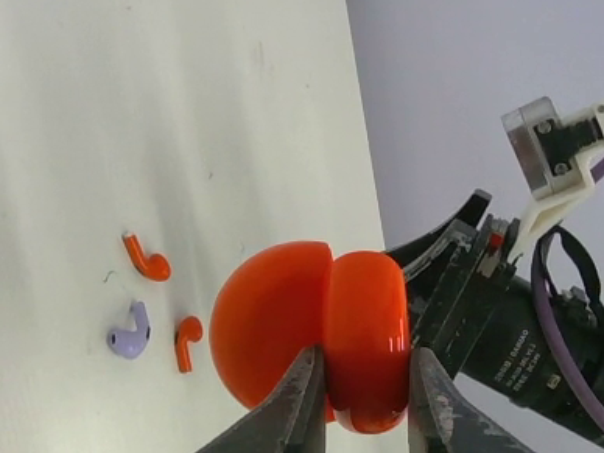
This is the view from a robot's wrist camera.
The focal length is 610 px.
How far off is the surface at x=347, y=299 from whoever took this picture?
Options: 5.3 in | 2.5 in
5.3 in
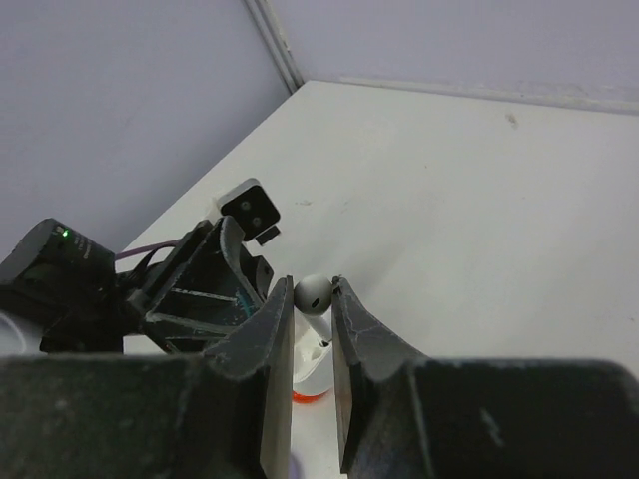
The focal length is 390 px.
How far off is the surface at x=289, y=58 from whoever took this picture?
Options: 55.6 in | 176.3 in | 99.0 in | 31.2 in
31.2 in
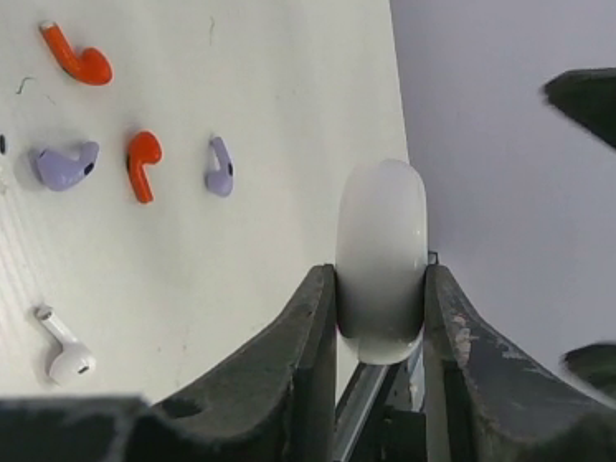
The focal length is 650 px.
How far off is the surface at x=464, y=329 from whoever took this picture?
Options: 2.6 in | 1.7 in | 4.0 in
4.0 in
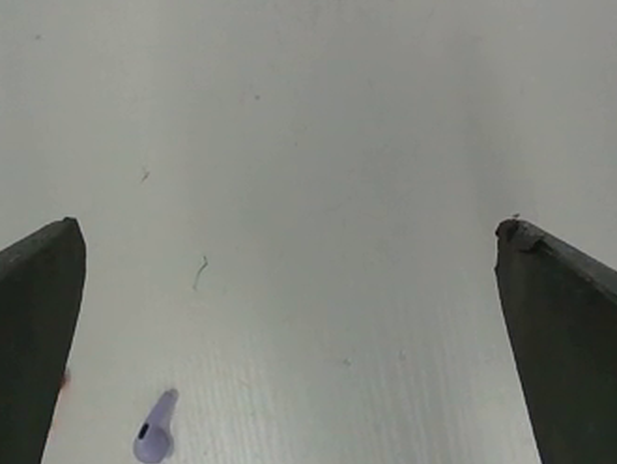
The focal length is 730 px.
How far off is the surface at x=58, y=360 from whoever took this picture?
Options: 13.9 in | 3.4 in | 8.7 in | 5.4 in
5.4 in
